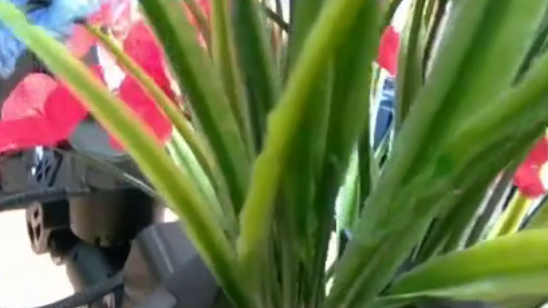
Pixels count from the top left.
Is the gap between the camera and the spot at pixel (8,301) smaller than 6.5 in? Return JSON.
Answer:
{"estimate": false}
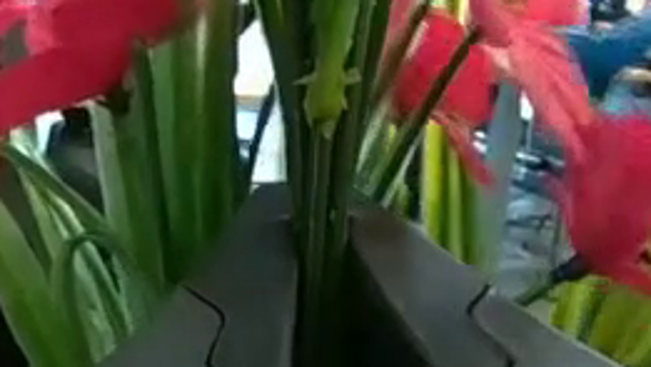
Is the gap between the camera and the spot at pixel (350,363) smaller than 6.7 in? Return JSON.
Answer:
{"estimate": true}
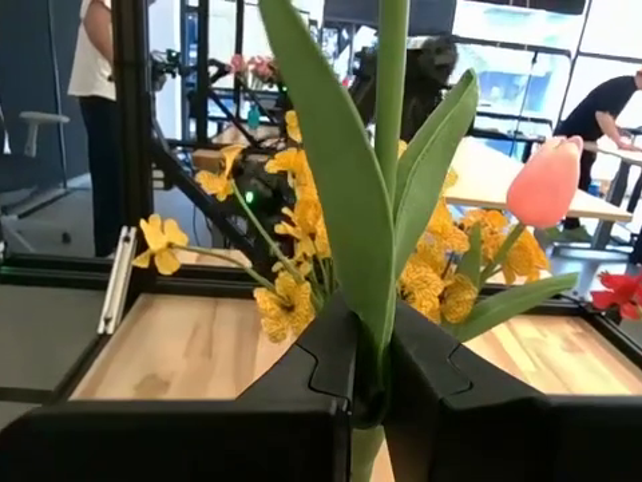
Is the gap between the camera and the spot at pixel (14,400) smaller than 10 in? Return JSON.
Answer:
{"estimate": false}
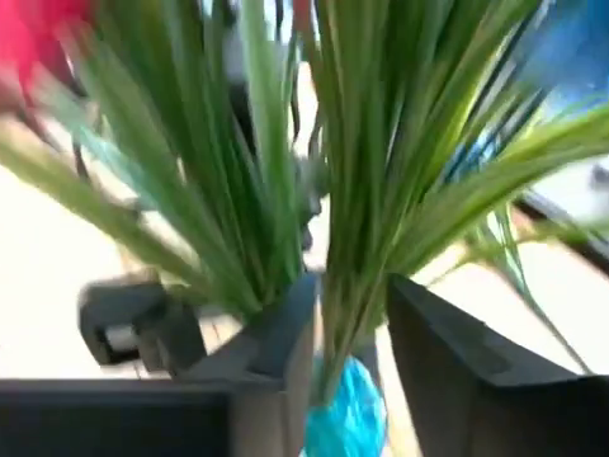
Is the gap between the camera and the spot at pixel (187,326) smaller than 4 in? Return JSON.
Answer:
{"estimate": false}
